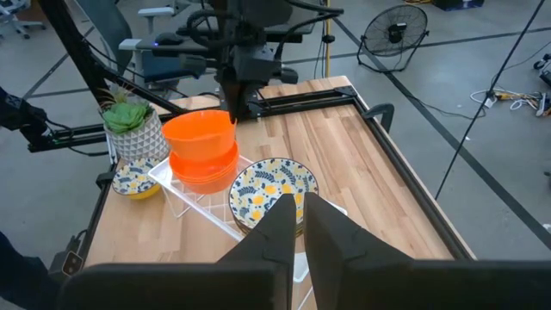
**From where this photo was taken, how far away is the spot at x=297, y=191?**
Close to 0.42 meters.

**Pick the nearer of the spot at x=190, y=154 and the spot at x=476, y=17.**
Going with the spot at x=190, y=154.

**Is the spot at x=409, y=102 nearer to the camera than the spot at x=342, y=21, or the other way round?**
Should be the spot at x=409, y=102.

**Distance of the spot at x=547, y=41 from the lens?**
Close to 2.96 meters.

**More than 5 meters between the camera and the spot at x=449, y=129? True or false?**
False

